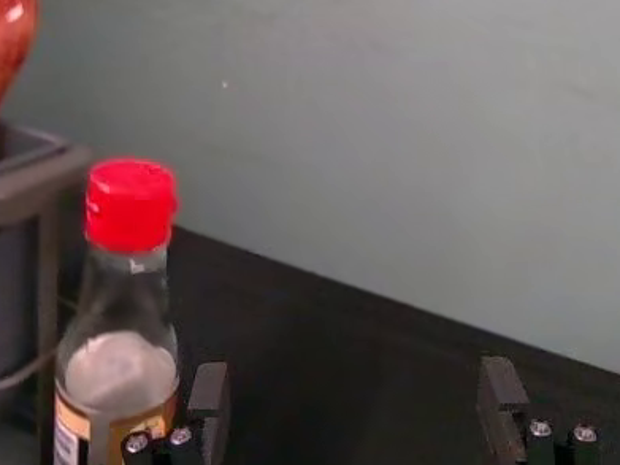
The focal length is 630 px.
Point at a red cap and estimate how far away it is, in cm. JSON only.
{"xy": [130, 192], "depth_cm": 20.3}
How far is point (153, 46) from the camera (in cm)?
82.2
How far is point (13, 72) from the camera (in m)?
0.254
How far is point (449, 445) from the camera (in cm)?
35.6
